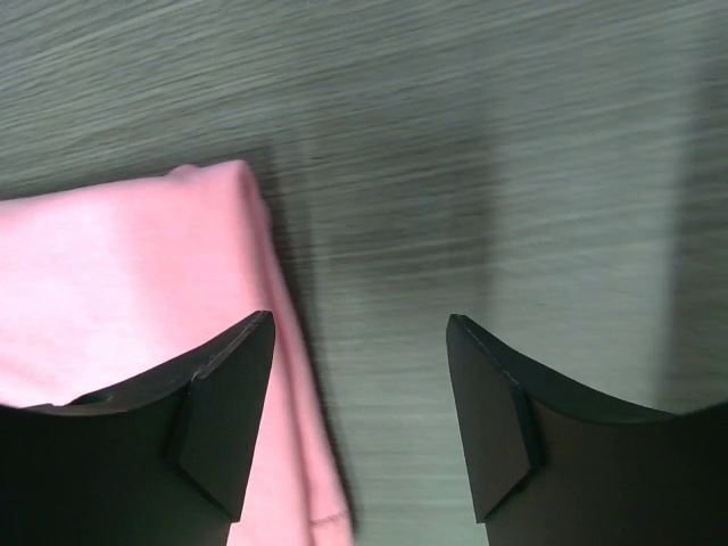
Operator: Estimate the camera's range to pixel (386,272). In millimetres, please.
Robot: The depth is 170 mm.
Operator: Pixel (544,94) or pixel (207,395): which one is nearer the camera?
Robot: Pixel (207,395) is closest.
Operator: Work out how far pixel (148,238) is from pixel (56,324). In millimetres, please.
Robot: I get 65 mm.
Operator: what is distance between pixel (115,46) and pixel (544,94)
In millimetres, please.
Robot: I'd say 157 mm.
